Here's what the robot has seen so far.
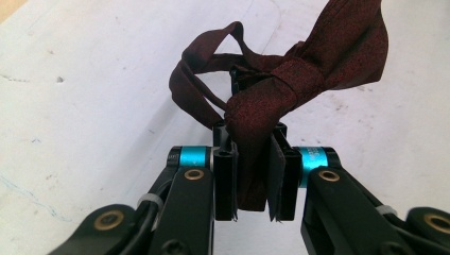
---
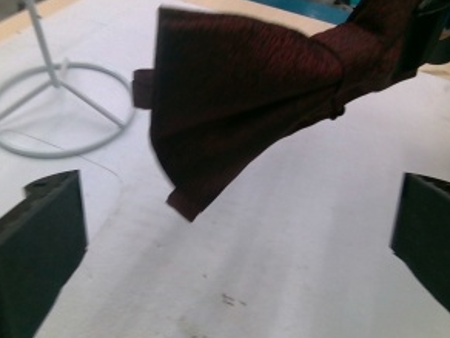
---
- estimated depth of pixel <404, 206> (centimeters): 8.2
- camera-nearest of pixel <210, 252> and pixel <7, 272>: pixel <7, 272>
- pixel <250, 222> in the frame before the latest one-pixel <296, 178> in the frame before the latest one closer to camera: pixel <296, 178> in the frame before the latest one
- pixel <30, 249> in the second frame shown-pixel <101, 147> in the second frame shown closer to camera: pixel <30, 249> in the second frame shown
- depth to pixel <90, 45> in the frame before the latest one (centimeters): 22.7
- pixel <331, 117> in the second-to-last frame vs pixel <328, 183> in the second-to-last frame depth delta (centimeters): 14.8
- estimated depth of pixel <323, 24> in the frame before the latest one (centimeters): 8.7
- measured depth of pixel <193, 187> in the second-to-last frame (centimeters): 6.4
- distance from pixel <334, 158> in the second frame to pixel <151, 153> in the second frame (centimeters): 16.7
